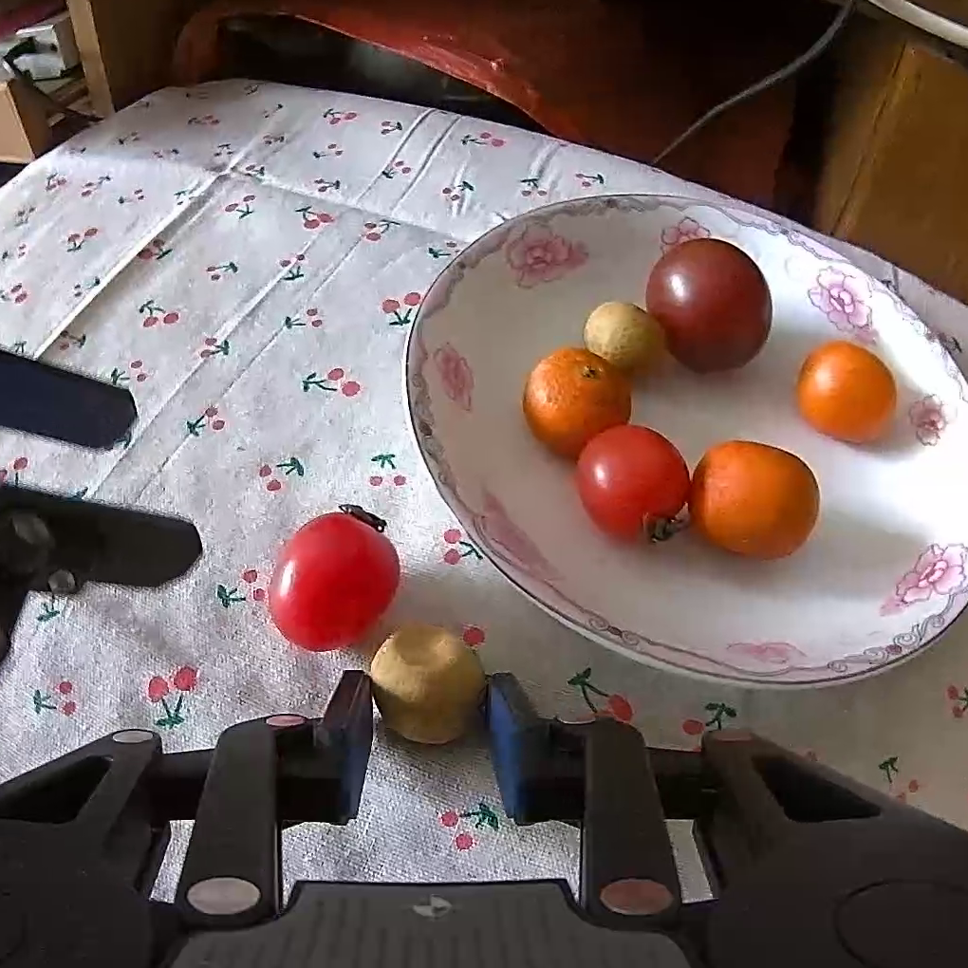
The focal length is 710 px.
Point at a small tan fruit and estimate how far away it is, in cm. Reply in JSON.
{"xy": [429, 681], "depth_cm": 14.1}
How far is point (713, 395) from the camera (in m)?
0.214
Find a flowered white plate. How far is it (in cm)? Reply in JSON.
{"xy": [945, 609], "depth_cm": 14.2}
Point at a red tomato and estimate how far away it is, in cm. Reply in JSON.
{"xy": [632, 478], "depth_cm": 17.1}
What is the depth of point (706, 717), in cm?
16.6
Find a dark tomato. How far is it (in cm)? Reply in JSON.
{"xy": [709, 304], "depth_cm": 19.5}
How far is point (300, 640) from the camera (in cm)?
17.0
